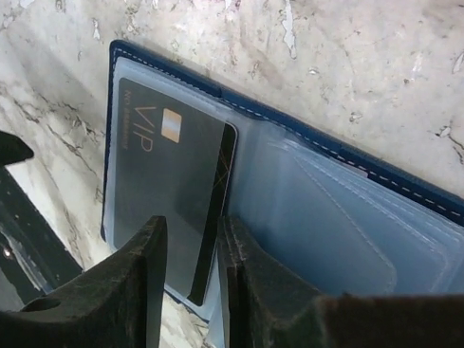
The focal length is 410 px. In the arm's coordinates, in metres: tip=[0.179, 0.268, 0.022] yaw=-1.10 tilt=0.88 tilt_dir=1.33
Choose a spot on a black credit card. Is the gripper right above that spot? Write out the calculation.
Black credit card: at (175, 147)
Spot straight below the gripper: (202, 220)
Gap right in the picture ~ -0.011 m
Gap up in the picture ~ 0.026 m
Picture right, in the arm's axes = (cos(yaw), sin(yaw)) = (cos(-1.10), sin(-1.10)) = (0.454, -0.891)
Picture up, in the arm's axes = (-sin(yaw), cos(yaw)) = (0.891, 0.454)
Move = gap right * picture right + gap up * picture up = -0.011 * (0.454, -0.891) + 0.026 * (0.891, 0.454) = (0.018, 0.022) m
New position = tip + move = (0.179, 0.268) + (0.018, 0.022) = (0.197, 0.290) m
Length of the move = sqrt(0.018**2 + 0.022**2) = 0.028 m
Lined up (within 0.02 m)? 0.028 >= 0.02, so no
